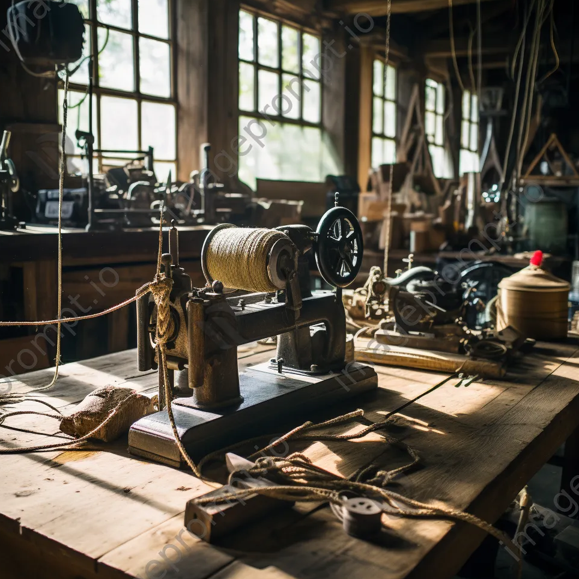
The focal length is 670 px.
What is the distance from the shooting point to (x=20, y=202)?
4.69 metres

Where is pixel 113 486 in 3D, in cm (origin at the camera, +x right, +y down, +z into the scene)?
(-40, 45, 153)

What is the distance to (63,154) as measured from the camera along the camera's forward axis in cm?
249

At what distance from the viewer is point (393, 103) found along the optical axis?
34.2 ft

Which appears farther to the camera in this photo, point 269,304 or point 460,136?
point 460,136

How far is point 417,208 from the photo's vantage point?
783 cm

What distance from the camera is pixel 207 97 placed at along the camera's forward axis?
6.24 meters

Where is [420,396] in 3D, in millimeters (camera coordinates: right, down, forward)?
(450, 366, 2289)

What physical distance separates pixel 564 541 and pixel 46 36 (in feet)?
12.0

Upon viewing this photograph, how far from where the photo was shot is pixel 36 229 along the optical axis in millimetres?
4199

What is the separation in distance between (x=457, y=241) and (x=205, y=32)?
10.4 feet

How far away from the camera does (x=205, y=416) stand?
1752 mm

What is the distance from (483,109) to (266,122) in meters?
3.08

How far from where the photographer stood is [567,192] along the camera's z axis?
771 cm

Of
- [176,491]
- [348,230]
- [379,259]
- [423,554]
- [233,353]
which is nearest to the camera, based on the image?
[423,554]

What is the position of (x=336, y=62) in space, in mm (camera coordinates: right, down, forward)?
(610, -2940, 8586)

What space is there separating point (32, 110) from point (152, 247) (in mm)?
1309

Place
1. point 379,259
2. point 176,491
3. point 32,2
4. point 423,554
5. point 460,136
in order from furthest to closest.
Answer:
point 460,136
point 379,259
point 32,2
point 176,491
point 423,554

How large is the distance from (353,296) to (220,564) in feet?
7.38

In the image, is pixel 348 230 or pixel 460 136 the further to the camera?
pixel 460 136

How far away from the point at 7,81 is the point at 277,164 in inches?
144

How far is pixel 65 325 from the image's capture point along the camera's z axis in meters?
4.22

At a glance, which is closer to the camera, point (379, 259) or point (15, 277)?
point (15, 277)
